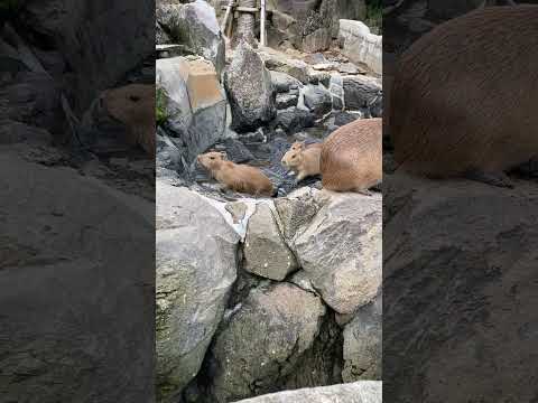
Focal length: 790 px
How much is the width of the rock seen at [343, 250]?
0.48 m

From this vantage point, how far off is the rock seen at [343, 250]?
4.25 m

